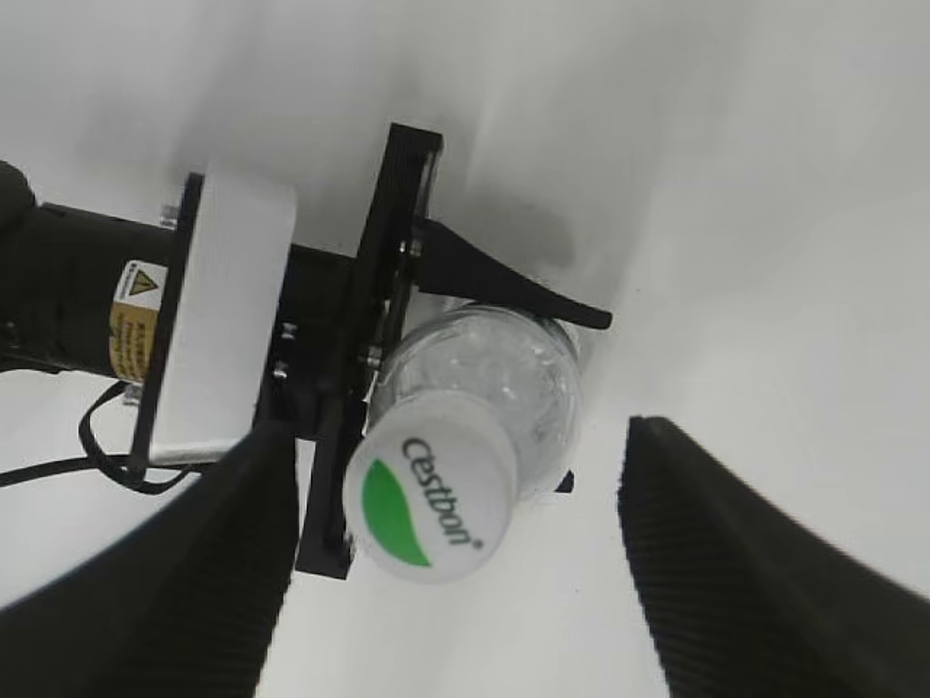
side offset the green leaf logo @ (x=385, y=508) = 1.4 centimeters to the left
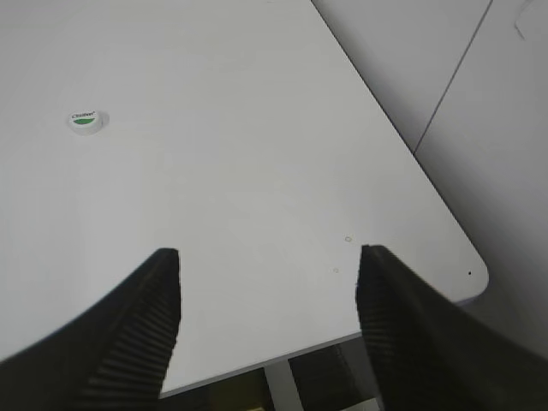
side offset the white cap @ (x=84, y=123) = 19.4 centimeters to the left
